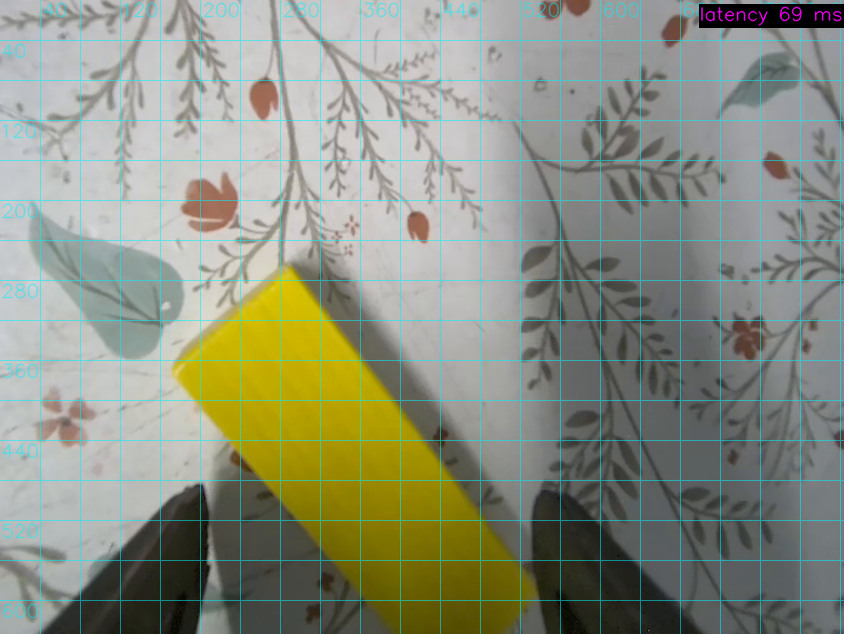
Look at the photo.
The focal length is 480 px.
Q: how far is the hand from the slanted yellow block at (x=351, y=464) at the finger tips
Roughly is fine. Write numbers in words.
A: One centimetre.
